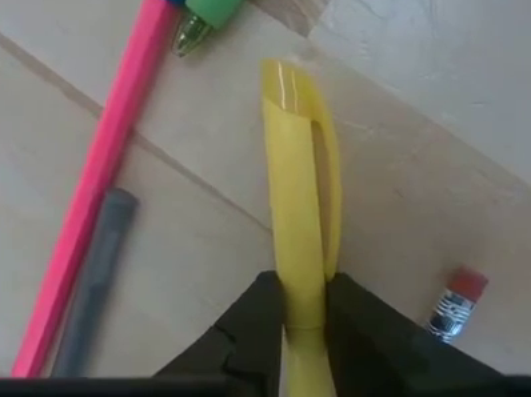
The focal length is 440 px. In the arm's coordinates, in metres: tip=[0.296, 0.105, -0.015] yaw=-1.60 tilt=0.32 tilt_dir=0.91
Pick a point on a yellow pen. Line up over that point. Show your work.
Yellow pen: pixel (298, 225)
Where the gripper would land: (301, 289)
Error right in the picture ≈ 0.001 m
Error up in the picture ≈ 0.017 m
Picture right, in the arm's axes = (cos(yaw), sin(yaw)) = (cos(-1.60), sin(-1.60)) = (-0.029, -1.000)
Picture up, in the arm's axes = (-sin(yaw), cos(yaw)) = (1.000, -0.029)
Move = error right × picture right + error up × picture up = 0.001 × (-0.029, -1.000) + 0.017 × (1.000, -0.029) = (0.017, -0.001) m
Goal = tip + move = (0.296, 0.105) + (0.017, -0.001) = (0.313, 0.104) m
Distance to move = √(0.017² + (-0.001)²) = 0.017 m
Lined up to begin with (within 0.02 m)? 0.017 < 0.02, so yes
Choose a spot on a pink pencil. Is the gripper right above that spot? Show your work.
Pink pencil: pixel (99, 187)
Where the gripper would land: (301, 289)
Error right in the picture ≈ -0.056 m
Error up in the picture ≈ 0.023 m
Picture right, in the arm's axes = (cos(yaw), sin(yaw)) = (cos(-1.60), sin(-1.60)) = (-0.029, -1.000)
Picture up, in the arm's axes = (-sin(yaw), cos(yaw)) = (1.000, -0.029)
Move = error right × picture right + error up × picture up = -0.056 × (-0.029, -1.000) + 0.023 × (1.000, -0.029) = (0.025, 0.055) m
Goal = tip + move = (0.296, 0.105) + (0.025, 0.055) = (0.321, 0.160) m
Distance to move = √(0.025² + 0.055²) = 0.060 m
Lined up (within 0.02 m)? 0.060 ≥ 0.02, so no
